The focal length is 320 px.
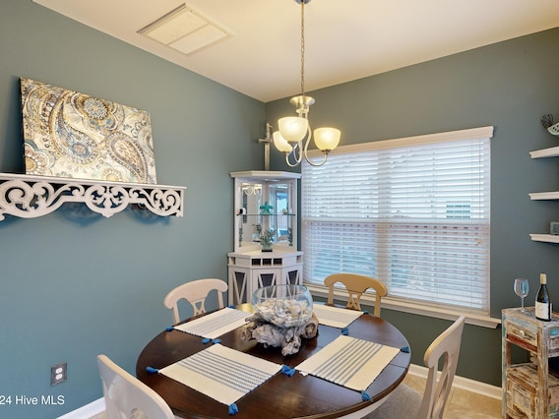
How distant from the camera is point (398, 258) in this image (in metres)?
2.86

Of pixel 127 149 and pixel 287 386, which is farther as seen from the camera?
pixel 127 149

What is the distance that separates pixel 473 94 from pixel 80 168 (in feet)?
9.61

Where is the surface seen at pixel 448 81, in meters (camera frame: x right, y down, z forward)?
(1.39, -1.06, 2.59)

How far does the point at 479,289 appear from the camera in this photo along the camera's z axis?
2.47 meters

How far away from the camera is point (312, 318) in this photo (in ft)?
5.68

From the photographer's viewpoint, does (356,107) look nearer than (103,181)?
No

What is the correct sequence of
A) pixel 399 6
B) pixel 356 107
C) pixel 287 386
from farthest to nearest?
pixel 356 107 > pixel 399 6 > pixel 287 386

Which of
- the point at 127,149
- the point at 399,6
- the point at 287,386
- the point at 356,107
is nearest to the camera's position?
the point at 287,386

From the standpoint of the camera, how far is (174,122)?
9.30ft

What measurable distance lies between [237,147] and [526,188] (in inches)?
102

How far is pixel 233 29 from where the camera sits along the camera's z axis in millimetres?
2299

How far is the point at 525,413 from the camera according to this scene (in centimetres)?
194

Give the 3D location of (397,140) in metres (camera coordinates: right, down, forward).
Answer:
(1.05, -0.62, 2.81)

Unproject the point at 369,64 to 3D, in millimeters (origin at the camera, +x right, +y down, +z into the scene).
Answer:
(791, -1271, 2781)

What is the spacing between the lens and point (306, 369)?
1330mm

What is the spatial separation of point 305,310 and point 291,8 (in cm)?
184

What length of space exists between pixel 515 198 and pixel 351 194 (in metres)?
1.33

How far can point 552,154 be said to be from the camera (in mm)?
2056

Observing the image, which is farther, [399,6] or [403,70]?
[403,70]

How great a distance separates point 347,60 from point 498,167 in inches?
58.3

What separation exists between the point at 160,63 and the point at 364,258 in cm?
251

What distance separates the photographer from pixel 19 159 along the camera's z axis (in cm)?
200
